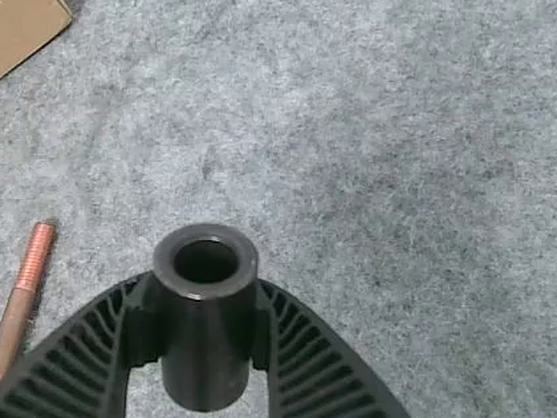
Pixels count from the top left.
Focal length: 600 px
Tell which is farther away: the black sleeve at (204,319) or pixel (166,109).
pixel (166,109)

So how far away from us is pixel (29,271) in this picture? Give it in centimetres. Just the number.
24.1

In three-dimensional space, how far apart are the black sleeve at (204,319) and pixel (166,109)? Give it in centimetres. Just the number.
16.9

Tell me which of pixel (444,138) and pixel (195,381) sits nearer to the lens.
pixel (195,381)

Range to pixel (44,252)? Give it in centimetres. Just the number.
24.6

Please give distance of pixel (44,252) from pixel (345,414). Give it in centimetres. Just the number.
18.8

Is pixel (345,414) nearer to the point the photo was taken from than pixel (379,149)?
yes

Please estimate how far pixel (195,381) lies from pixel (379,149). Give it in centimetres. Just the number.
14.0

